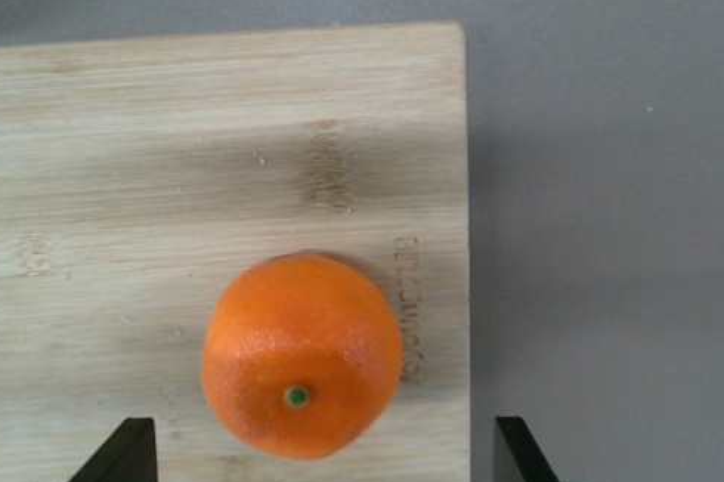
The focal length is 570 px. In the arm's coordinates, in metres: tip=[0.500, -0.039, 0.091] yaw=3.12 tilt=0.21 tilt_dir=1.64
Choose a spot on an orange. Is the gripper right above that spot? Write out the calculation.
Orange: at (303, 348)
Where the gripper would land: (329, 376)
Gap right in the image ≈ -0.008 m
Gap up in the image ≈ 0.010 m
Image right, in the arm's axes = (cos(yaw), sin(yaw)) = (cos(3.12), sin(3.12)) = (-1.000, 0.022)
Image up, in the arm's axes = (-sin(yaw), cos(yaw)) = (-0.022, -1.000)
Move = gap right × image right + gap up × image up = -0.008 × (-1.000, 0.022) + 0.010 × (-0.022, -1.000) = (0.008, -0.010) m
Goal = tip + move = (0.500, -0.039) + (0.008, -0.010) = (0.508, -0.049) m
Distance to move = √(0.008² + (-0.010)²) = 0.013 m
Lined up (within 0.02 m)? 0.013 < 0.02, so yes
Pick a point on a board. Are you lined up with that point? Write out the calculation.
Board: at (83, 191)
Where the gripper would land: (329, 376)
Gap right in the image ≈ -0.098 m
Gap up in the image ≈ 0.051 m
Image right, in the arm's axes = (cos(yaw), sin(yaw)) = (cos(3.12), sin(3.12)) = (-1.000, 0.022)
Image up, in the arm's axes = (-sin(yaw), cos(yaw)) = (-0.022, -1.000)
Move = gap right × image right + gap up × image up = -0.098 × (-1.000, 0.022) + 0.051 × (-0.022, -1.000) = (0.097, -0.053) m
Goal = tip + move = (0.500, -0.039) + (0.097, -0.053) = (0.597, -0.092) m
Distance to move = √(0.097² + (-0.053)²) = 0.111 m
Lined up (within 0.02 m)? 0.111 ≥ 0.02, so no
